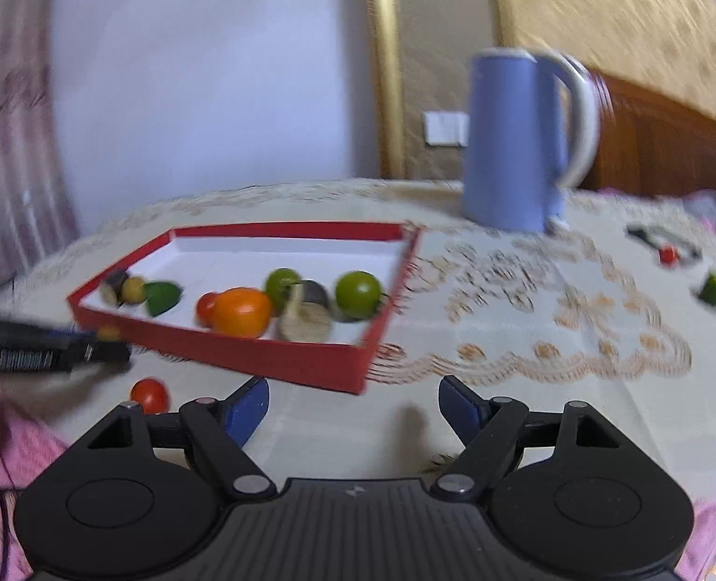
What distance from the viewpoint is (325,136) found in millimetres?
954

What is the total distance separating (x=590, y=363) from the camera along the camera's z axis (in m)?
0.186

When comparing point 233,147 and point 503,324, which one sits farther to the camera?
point 233,147

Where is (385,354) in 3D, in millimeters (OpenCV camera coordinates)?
(18, 41, 221)

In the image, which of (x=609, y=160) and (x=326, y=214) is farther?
(x=609, y=160)

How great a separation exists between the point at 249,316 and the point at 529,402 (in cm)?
18.4

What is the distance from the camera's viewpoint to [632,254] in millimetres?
325

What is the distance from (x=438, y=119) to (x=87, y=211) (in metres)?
1.293

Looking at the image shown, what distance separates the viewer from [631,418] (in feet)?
0.464

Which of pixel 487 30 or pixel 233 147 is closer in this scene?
pixel 487 30

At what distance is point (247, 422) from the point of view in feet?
0.340

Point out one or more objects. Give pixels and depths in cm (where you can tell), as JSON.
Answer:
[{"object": "red cherry tomato", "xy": [149, 394], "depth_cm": 17.0}, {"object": "small red tomato", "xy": [668, 255]}, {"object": "tray", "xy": [284, 359], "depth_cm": 19.0}]

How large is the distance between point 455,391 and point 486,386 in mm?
84

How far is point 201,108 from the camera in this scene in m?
0.904

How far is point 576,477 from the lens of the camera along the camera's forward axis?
50 millimetres

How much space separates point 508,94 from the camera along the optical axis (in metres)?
0.334

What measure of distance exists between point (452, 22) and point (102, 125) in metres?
1.190

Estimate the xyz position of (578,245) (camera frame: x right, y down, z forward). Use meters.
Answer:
(0.261, -0.055, 0.352)
